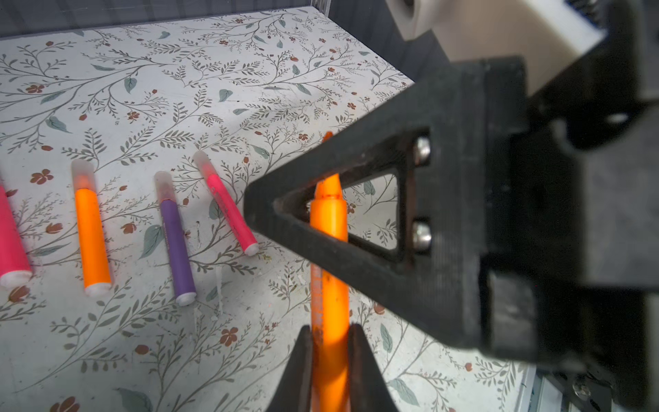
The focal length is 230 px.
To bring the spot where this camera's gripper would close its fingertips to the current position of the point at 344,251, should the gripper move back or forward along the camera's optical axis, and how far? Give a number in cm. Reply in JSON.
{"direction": "back", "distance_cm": 2.2}

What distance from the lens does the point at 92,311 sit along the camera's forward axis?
0.183m

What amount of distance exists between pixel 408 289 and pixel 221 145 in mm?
302

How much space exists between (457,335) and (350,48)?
0.597m

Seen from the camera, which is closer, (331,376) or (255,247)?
(331,376)

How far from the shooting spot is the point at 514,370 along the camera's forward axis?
242mm

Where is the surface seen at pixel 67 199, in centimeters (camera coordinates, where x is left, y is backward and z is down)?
(25.3, -22.2, -0.6)

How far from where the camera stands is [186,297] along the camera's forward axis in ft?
0.635

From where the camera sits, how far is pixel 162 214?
0.738 ft

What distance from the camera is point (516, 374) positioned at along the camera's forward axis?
240 mm

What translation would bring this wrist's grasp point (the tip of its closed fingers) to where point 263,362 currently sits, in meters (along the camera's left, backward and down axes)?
(0.055, -0.099, 0.072)

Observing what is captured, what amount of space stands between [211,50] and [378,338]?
0.479 metres

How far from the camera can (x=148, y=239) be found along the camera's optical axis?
22.1 cm

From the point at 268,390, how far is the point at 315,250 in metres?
0.170

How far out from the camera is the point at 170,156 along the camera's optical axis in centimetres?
27.2

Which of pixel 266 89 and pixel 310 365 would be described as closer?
pixel 310 365

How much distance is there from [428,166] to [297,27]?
0.591 m

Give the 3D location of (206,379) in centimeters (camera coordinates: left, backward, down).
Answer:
(9.6, -17.9, 12.6)

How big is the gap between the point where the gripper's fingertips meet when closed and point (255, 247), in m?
0.156

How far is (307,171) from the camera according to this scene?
80 mm

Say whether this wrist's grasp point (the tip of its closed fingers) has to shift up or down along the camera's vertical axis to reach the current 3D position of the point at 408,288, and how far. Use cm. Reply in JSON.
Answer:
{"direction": "up", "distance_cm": 3.0}

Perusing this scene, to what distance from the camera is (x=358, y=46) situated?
21.52 inches

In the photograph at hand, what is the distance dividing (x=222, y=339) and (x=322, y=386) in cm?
15.1

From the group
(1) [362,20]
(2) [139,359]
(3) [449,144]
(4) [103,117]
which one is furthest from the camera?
(1) [362,20]

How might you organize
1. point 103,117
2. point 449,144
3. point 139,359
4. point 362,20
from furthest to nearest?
point 362,20 → point 103,117 → point 139,359 → point 449,144

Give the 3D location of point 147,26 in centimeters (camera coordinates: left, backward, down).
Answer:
(30.6, -38.8, -28.1)
